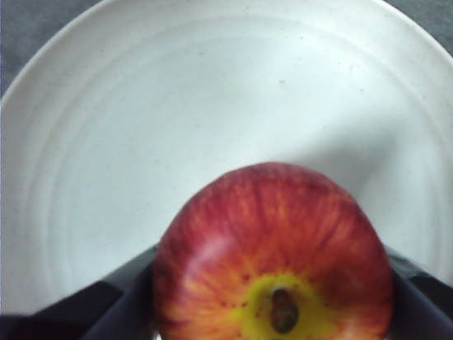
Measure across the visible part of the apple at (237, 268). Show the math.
Real size ≈ 6.2 cm
Endpoints: (154, 268), (389, 268)
Size in the image = 389 - 154 = 235 px
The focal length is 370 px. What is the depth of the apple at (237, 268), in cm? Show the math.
Distance from the camera = focal length × real size / size in the image = 370 × 6.2 / 235 = 9.8 cm
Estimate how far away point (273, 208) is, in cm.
9.0
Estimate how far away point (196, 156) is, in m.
0.17
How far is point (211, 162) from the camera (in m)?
0.17
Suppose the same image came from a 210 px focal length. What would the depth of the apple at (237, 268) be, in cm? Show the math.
Distance from the camera = focal length × real size / size in the image = 210 × 6.2 / 235 = 5.5 cm
